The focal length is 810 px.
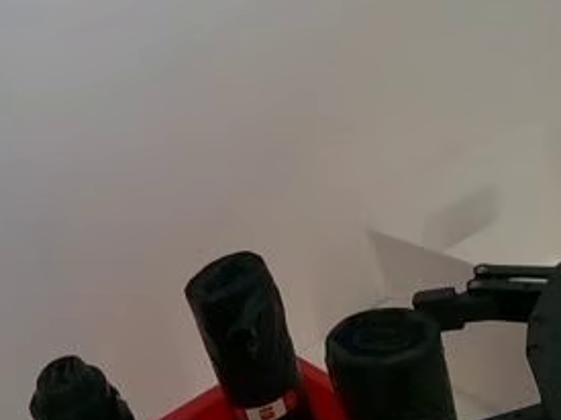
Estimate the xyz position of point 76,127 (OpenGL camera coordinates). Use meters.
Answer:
(-0.130, 0.052, -0.503)

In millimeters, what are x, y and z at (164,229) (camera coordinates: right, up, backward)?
(-80, -13, -549)

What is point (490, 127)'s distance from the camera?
0.702 meters

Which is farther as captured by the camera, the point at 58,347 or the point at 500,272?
the point at 58,347

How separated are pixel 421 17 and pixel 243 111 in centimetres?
17.3

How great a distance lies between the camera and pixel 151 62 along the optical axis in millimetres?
523

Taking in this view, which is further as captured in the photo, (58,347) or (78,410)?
(58,347)

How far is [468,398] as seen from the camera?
52.4cm

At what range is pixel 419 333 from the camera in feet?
1.053

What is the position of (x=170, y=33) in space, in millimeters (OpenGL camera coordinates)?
(-73, 116, -526)

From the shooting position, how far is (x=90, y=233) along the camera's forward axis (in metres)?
0.520

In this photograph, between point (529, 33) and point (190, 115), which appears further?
point (529, 33)

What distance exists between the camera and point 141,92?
0.522m

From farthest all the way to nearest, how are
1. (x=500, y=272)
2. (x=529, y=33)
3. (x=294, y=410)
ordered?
(x=529, y=33) → (x=294, y=410) → (x=500, y=272)

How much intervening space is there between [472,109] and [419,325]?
0.396 meters

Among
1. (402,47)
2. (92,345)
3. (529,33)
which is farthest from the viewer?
(529,33)

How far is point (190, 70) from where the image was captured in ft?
1.769

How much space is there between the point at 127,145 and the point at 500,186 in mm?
282

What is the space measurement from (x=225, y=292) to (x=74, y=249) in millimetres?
161

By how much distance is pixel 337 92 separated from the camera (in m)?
0.608

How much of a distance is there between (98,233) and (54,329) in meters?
0.069

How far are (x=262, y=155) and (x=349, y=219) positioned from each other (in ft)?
0.321

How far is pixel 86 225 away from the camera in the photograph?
517 millimetres
